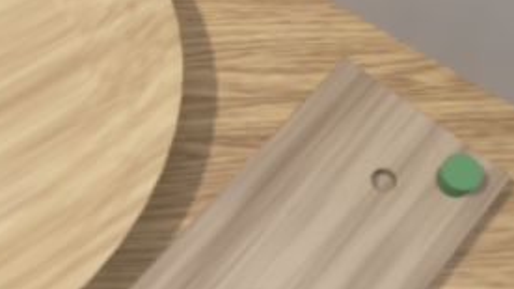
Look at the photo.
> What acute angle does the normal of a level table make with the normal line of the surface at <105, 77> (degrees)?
20
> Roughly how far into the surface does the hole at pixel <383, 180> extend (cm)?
0.5
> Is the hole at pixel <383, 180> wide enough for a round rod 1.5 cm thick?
No.
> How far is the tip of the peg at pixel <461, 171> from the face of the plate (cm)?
0.8
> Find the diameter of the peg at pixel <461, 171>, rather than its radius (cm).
1.5
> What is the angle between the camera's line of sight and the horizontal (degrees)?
65
